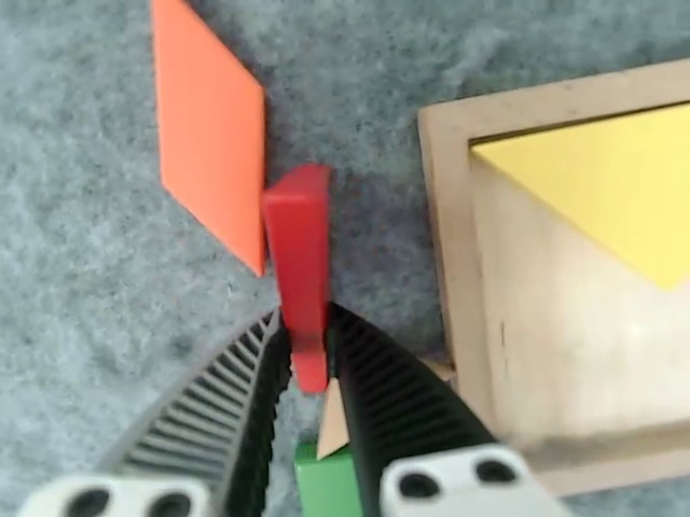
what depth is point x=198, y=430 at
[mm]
Approx. 87 millimetres.
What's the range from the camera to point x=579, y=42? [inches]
Approx. 4.6 inches.
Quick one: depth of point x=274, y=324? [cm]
Approx. 11.4 centimetres.
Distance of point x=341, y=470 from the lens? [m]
Approx. 0.146 metres.
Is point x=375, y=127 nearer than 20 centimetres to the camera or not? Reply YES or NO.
YES.
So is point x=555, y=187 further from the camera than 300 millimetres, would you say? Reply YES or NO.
NO.
